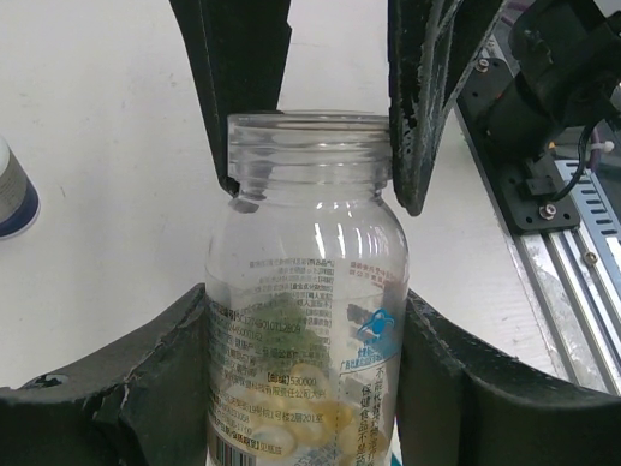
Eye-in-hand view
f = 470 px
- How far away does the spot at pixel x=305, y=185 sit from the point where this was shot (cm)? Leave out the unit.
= 9.8
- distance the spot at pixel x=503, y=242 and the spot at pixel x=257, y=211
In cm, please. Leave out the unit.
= 34.3
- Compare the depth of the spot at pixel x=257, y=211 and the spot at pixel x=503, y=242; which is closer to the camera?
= spot at pixel x=257, y=211
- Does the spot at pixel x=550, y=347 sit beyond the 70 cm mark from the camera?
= nope
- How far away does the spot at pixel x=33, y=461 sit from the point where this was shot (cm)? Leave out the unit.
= 5.2
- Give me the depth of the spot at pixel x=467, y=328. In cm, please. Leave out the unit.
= 35.5
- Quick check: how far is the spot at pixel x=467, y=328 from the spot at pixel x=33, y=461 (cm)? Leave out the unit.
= 34.1
